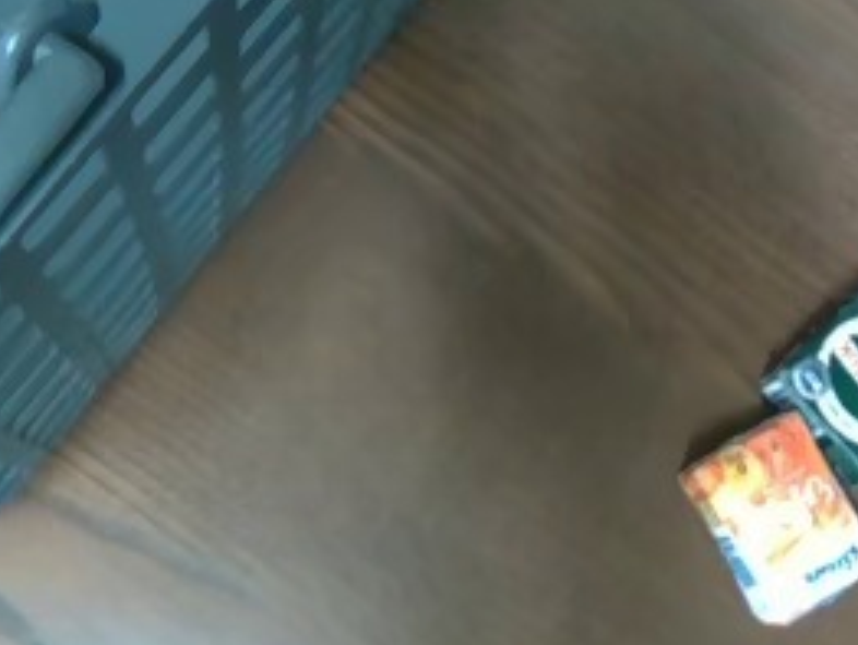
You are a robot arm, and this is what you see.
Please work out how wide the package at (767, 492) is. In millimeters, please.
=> approximately 55 mm
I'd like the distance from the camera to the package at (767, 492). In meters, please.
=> approximately 0.429 m
